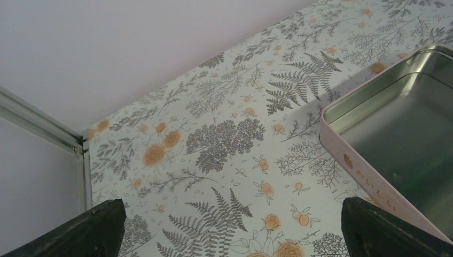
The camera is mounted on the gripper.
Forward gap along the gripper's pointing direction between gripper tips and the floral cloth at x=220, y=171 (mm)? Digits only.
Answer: 209
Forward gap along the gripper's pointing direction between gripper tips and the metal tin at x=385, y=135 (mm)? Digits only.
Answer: 202
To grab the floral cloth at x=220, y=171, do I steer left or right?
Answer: left
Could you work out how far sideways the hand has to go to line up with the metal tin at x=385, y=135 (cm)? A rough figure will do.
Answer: right by 21
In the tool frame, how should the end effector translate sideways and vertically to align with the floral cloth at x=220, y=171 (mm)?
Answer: left by 14, then down by 129
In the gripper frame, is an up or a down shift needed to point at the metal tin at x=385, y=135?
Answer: down
